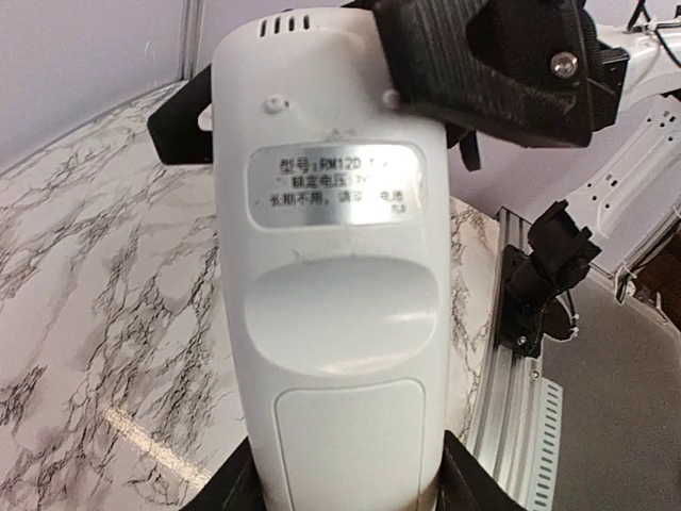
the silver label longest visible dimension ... 3.0 cm
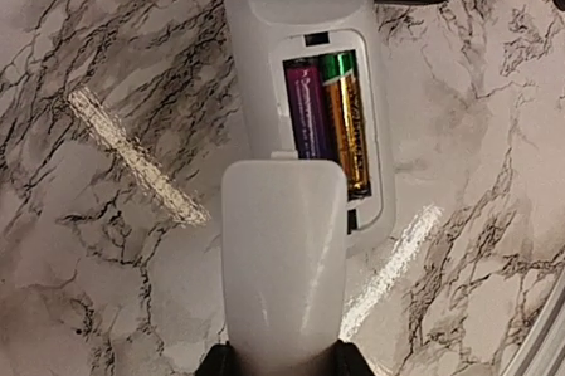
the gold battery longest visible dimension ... 4.2 cm
